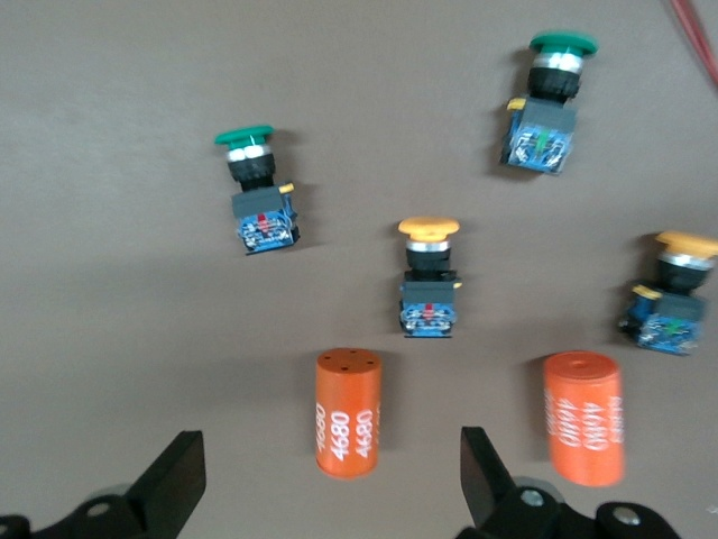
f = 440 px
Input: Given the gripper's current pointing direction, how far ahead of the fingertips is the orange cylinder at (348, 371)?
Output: Roughly 12.4 centimetres.
